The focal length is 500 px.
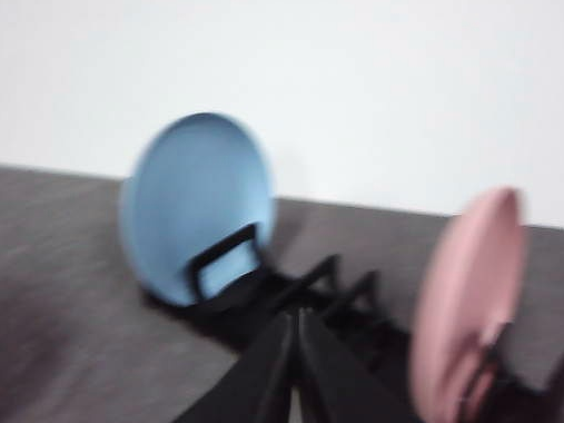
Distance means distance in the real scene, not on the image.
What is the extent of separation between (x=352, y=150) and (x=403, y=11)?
0.202m

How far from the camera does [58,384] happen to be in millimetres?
456

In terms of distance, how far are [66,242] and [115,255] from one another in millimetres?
77

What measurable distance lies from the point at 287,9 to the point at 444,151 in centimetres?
29.7

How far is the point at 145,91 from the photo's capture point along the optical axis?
77.7 cm

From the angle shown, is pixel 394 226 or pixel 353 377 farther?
pixel 394 226

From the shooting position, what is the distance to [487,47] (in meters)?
0.646

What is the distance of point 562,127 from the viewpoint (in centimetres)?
66.9

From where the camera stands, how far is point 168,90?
0.768 metres

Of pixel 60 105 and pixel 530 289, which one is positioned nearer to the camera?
pixel 530 289

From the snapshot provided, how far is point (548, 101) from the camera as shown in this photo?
2.159ft

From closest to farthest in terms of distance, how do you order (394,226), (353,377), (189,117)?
(353,377), (189,117), (394,226)

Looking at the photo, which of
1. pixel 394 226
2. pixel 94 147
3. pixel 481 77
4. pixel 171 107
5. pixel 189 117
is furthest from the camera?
pixel 94 147

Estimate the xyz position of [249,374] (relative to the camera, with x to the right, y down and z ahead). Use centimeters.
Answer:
(-0.6, 2.9, 9.0)

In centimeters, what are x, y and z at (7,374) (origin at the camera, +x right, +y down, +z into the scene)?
(-24.9, 14.8, 46.4)

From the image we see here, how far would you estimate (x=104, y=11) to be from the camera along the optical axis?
2.413 feet

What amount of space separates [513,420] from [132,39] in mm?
678

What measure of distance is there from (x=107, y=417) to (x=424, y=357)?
0.893 feet

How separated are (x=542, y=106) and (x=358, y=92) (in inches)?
9.58

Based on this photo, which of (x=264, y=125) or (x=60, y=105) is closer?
(x=264, y=125)

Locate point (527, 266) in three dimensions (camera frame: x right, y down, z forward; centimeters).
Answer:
(31.4, 7.0, 63.7)

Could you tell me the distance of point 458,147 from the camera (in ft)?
2.334

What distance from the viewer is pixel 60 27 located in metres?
0.760
